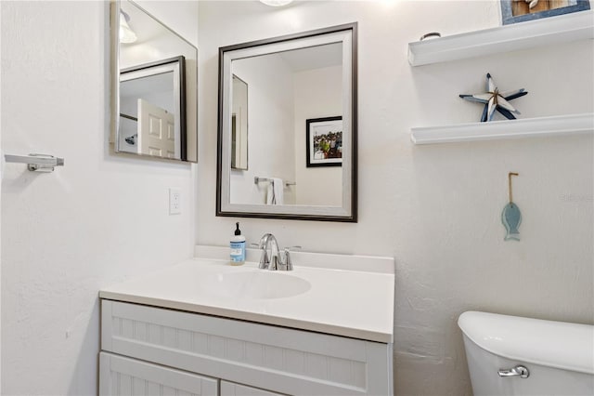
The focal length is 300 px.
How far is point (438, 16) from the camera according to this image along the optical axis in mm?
1170

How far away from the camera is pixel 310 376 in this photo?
2.59ft

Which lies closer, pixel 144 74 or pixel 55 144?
pixel 55 144

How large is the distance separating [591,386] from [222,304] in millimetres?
1003

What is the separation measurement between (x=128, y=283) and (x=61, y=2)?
3.04 feet

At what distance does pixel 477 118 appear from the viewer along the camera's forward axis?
1.11 meters

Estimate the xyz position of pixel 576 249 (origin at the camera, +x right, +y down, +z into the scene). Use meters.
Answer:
(0.95, 0.17, 1.02)

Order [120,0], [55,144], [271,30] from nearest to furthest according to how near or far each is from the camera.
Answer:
[55,144]
[120,0]
[271,30]

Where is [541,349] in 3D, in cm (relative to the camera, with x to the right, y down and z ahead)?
(68, 42, 83)

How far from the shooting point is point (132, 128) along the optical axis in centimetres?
112

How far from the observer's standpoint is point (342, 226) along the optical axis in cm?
129

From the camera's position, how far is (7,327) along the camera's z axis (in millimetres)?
775

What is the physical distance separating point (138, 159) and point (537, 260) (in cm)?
152

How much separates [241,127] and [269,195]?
35 centimetres

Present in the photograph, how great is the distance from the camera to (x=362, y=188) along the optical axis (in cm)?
126

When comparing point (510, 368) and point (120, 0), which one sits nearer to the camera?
point (510, 368)

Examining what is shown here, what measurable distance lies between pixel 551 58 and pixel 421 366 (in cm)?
121

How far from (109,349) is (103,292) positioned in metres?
0.19

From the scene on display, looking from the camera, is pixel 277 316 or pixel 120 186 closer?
pixel 277 316

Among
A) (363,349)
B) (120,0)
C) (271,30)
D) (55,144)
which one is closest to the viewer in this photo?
(363,349)

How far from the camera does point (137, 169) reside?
1.18 meters

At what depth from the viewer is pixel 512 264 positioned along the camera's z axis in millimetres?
1076

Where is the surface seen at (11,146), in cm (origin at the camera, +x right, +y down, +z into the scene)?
(-75, -13, 78)
